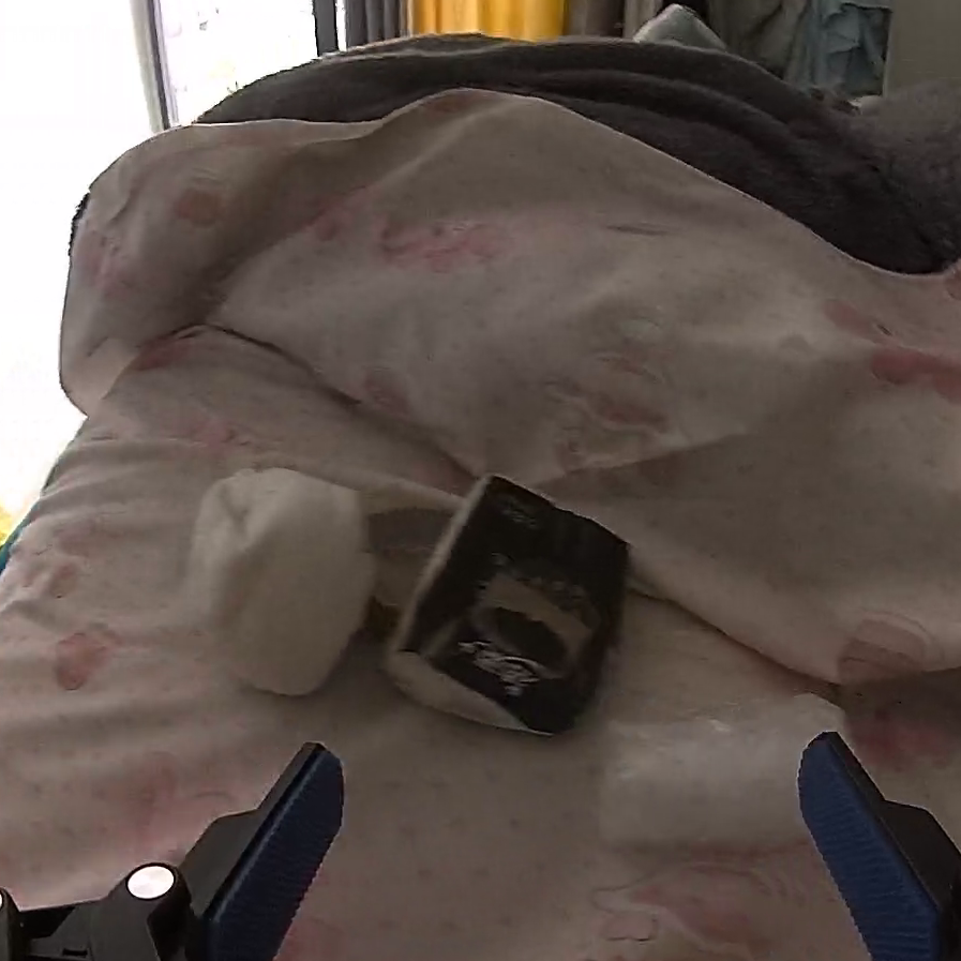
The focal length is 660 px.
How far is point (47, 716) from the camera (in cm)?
16.0
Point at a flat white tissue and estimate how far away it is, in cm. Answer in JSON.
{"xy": [700, 791], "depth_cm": 13.1}
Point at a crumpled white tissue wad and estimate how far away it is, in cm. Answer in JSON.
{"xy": [283, 580], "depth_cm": 15.3}
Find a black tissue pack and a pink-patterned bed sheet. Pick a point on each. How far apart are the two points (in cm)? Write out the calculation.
Black tissue pack: pixel (513, 607), depth ≈ 17.3 cm
Pink-patterned bed sheet: pixel (465, 913), depth ≈ 14.0 cm
Difference across the image ≈ 7.2 cm
Depth difference = 17.3 − 14.0 = 3.3 cm
Straight-line distance = √(difference across the image² + depth difference²) = √(7.2² + 3.3²) = 7.9 cm
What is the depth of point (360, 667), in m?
0.189
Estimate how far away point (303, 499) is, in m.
0.160
